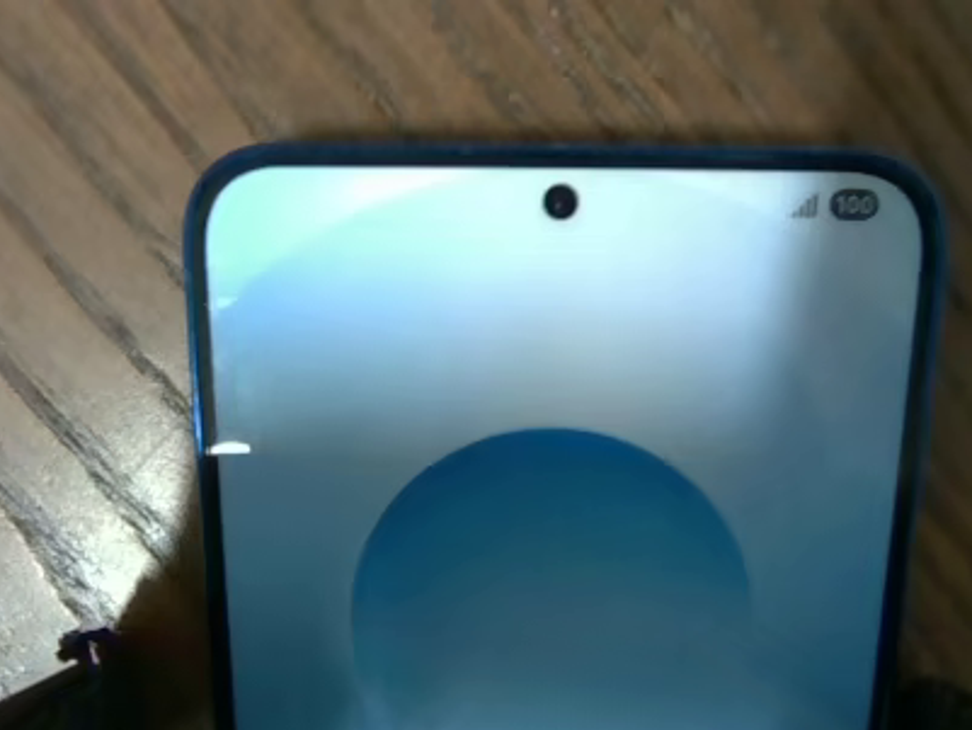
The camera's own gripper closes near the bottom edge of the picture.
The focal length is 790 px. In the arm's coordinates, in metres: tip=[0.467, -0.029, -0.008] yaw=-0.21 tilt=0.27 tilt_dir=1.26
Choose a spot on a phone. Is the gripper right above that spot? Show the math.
Phone: pixel (561, 355)
Going straight down, the gripper lands at: (508, 716)
Error right in the image ≈ 0.006 m
Error up in the image ≈ 0.044 m
Image right, in the arm's axes = (cos(yaw), sin(yaw)) = (cos(-0.21), sin(-0.21)) = (0.978, -0.208)
Image up, in the arm's axes = (-sin(yaw), cos(yaw)) = (0.208, 0.978)
Move = error right × image right + error up × image up = 0.006 × (0.978, -0.208) + 0.044 × (0.208, 0.978) = (0.015, 0.042) m
New position = tip + move = (0.467, -0.029) + (0.015, 0.042) = (0.482, 0.013) m
Length of the move = √(0.015² + 0.042²) = 0.045 m
Lined up (within 0.02 m)? 0.045 ≥ 0.02, so no
